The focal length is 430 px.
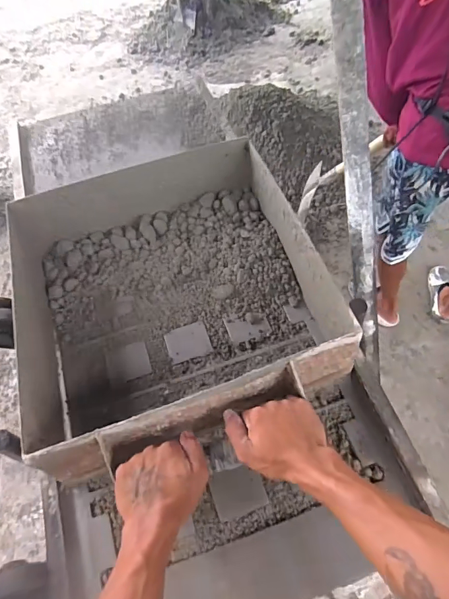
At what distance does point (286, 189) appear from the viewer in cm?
212.6

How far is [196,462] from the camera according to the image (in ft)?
1.632

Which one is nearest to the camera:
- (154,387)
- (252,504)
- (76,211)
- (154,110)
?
(252,504)

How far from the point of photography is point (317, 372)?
60.2 cm

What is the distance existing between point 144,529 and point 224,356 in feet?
1.076

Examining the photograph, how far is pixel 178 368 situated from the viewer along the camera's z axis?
710 millimetres

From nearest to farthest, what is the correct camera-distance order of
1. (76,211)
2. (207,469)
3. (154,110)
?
(207,469), (76,211), (154,110)

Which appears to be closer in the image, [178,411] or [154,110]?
[178,411]

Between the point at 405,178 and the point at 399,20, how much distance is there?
0.321 m

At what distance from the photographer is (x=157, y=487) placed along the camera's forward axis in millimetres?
474

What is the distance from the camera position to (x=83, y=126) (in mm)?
1165

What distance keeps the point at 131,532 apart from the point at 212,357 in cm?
32.4

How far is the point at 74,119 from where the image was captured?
117.9cm

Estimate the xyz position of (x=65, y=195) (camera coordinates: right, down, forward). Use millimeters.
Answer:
(-299, -196, 836)

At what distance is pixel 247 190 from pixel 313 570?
0.678m

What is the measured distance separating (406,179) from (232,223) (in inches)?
18.83

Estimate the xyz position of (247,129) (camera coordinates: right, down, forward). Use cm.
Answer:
(11.3, -82.8, 213.1)

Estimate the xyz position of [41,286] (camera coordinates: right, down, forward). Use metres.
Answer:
(-0.330, -0.023, 0.791)

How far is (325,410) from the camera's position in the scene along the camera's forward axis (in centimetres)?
64.5

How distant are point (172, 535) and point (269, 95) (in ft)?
7.125

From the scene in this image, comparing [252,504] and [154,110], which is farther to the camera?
[154,110]

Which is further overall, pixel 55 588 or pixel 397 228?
pixel 397 228

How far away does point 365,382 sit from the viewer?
0.635 metres
